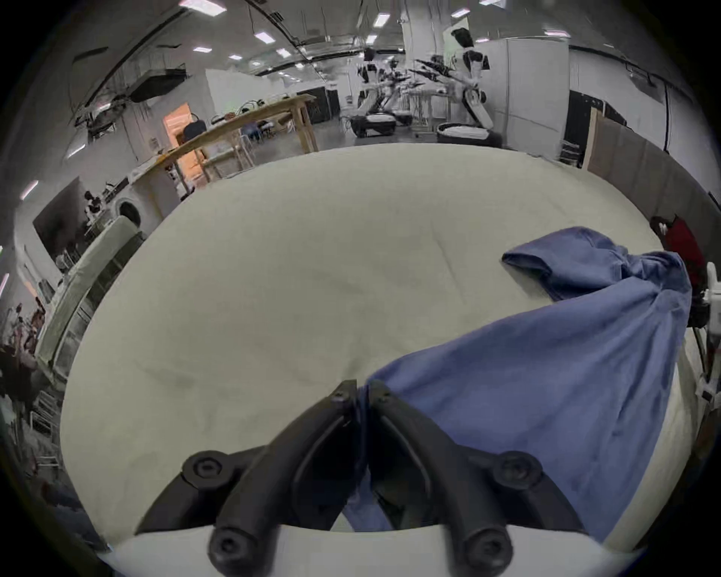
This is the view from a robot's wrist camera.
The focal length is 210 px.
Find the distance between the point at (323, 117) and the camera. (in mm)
5699 millimetres
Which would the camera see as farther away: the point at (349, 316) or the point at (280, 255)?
the point at (280, 255)
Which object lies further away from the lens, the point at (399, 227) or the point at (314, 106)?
the point at (314, 106)
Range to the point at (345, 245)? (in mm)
273 millimetres
